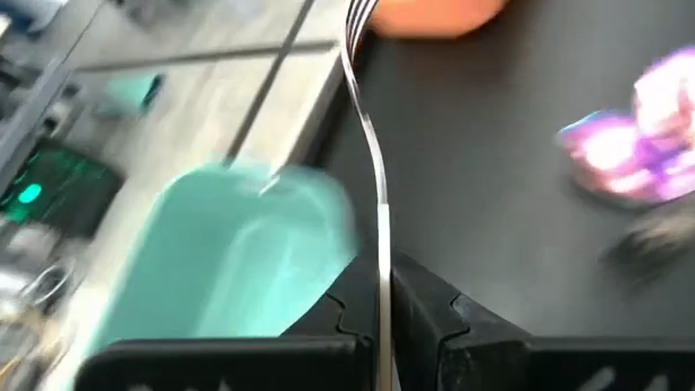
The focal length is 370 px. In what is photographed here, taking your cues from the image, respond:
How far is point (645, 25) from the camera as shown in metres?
0.248

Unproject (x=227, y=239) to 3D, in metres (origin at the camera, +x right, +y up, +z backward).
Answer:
(-0.100, -0.037, -0.305)

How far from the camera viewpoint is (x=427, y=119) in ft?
0.997

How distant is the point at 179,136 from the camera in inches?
84.19

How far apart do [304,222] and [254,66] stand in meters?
1.991

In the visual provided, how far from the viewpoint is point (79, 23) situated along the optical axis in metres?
4.194

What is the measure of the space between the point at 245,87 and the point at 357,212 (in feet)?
6.210

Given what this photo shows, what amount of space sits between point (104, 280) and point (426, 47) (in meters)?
2.171

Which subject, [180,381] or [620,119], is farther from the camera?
[620,119]

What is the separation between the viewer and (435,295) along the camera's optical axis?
0.074m

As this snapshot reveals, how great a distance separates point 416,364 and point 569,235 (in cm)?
18.7

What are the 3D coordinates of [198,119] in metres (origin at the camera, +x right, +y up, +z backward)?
(-0.853, 0.436, -2.108)

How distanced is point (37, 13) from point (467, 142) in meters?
5.136

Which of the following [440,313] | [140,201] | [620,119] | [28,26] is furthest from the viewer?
[28,26]

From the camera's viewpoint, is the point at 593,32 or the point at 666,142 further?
the point at 593,32

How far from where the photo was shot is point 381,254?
0.332 feet

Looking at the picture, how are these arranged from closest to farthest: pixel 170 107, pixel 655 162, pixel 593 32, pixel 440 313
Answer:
pixel 440 313, pixel 655 162, pixel 593 32, pixel 170 107

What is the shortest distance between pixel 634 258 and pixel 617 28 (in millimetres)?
166

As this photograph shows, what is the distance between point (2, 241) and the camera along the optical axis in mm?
1940

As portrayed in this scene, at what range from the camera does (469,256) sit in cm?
24.1

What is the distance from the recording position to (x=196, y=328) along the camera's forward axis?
11.54 inches

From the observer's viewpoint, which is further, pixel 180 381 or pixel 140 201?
pixel 140 201

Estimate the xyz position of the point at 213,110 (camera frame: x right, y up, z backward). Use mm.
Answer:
(-755, 479, -2071)
